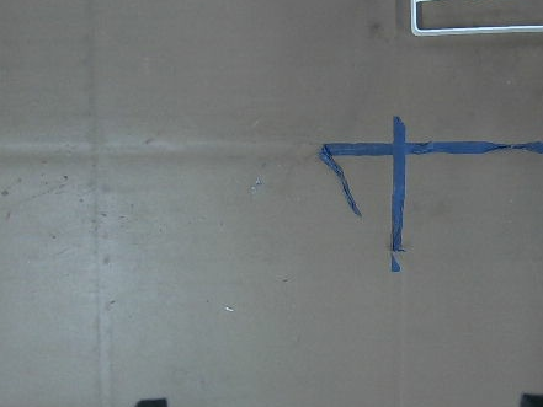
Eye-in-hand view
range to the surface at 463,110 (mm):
460
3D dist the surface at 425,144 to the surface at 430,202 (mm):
48
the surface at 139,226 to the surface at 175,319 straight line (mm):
84
